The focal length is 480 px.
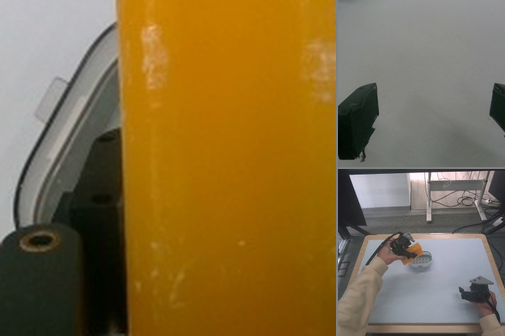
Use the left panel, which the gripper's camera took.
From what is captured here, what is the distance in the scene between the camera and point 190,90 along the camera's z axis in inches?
2.94

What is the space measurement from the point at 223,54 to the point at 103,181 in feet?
0.111

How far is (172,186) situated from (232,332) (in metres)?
0.023

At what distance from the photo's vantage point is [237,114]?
7.4cm

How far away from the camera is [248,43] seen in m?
0.075

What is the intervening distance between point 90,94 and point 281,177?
0.562ft

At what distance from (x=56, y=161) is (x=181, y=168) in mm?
160

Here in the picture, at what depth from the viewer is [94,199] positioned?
0.087m

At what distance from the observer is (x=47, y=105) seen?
20.0 centimetres

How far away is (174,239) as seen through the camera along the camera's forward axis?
72mm

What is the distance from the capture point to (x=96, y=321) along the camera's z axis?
8.5 cm

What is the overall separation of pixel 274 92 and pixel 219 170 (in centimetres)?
1.5

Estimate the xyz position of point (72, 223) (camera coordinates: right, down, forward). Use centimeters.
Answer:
(-1.7, 1.0, 8.4)

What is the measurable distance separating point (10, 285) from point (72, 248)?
0.012m

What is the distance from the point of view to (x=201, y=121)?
7.4cm

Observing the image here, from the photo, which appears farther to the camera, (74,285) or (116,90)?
(116,90)

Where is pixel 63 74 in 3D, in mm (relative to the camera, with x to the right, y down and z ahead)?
(-60, -54, 281)

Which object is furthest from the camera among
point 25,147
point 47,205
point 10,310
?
point 25,147

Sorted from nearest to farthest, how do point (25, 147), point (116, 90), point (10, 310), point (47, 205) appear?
1. point (10, 310)
2. point (47, 205)
3. point (116, 90)
4. point (25, 147)

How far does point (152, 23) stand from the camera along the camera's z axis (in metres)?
0.076

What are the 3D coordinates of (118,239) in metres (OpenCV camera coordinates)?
(-0.008, 0.012, 0.084)

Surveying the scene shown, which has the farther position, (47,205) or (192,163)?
(47,205)
